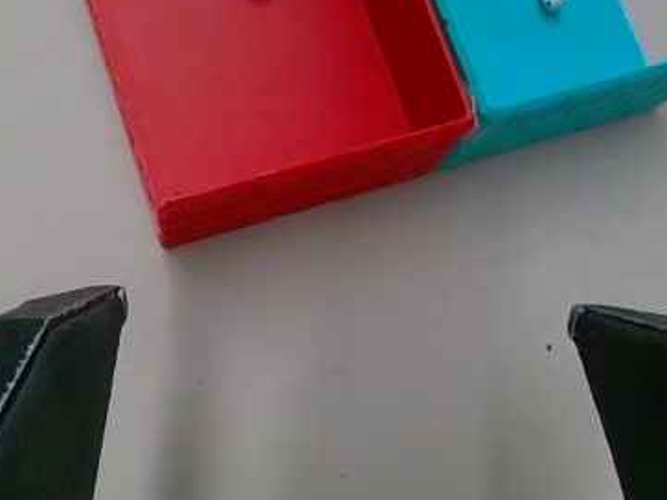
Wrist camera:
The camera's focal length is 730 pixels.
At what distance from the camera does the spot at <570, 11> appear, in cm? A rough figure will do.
I'd estimate 19 cm.
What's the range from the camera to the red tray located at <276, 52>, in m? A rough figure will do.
The red tray located at <276, 52> sits about 0.19 m away.
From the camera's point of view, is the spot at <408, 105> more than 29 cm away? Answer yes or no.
No.
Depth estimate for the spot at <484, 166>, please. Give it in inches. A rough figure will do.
That's 8 in.
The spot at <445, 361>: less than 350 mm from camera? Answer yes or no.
Yes.
